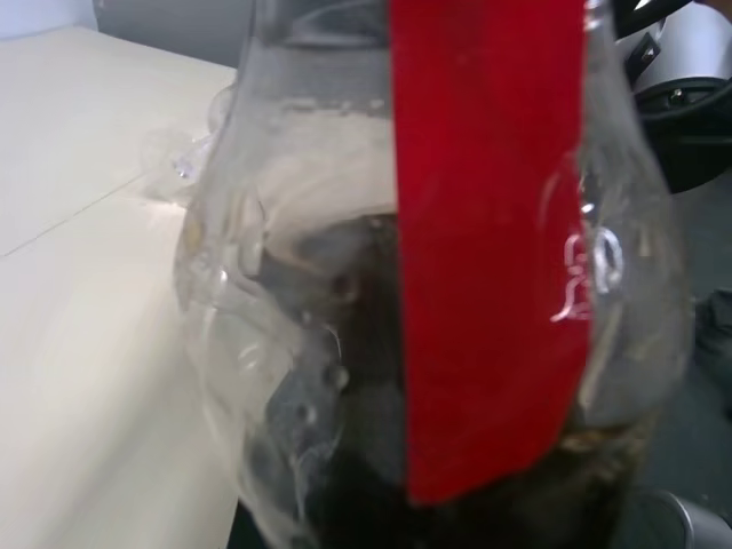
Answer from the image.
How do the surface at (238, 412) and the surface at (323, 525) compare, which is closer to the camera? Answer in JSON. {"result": "surface at (323, 525)"}
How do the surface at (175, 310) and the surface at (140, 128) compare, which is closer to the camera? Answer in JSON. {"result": "surface at (175, 310)"}
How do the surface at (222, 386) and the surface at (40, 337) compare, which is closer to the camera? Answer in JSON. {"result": "surface at (222, 386)"}
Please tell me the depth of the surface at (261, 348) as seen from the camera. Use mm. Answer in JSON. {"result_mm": 156}
